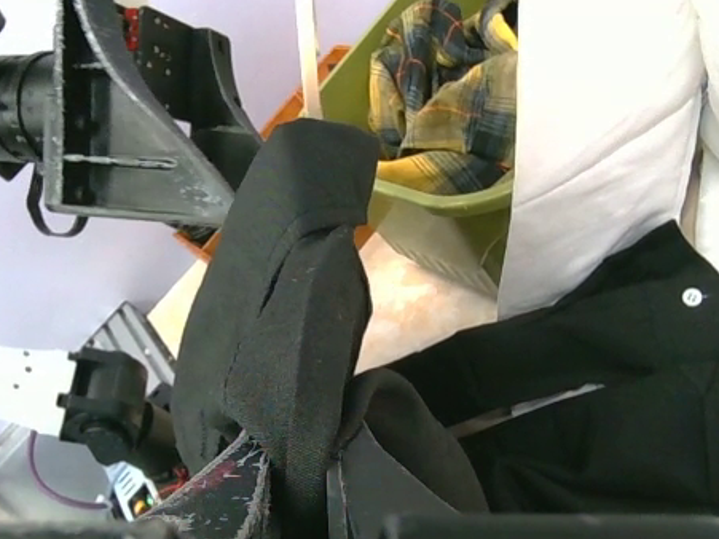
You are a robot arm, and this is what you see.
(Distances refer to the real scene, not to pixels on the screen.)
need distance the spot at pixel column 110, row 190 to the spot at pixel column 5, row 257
595 millimeters.

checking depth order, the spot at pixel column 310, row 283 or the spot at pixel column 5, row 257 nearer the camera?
The spot at pixel column 310, row 283.

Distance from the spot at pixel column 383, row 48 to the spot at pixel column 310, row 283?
482 millimeters.

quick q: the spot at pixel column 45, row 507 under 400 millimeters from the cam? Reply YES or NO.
NO.

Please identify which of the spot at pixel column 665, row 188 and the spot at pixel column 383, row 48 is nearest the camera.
The spot at pixel column 665, row 188.

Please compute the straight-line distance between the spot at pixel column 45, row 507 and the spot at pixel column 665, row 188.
719 millimeters.

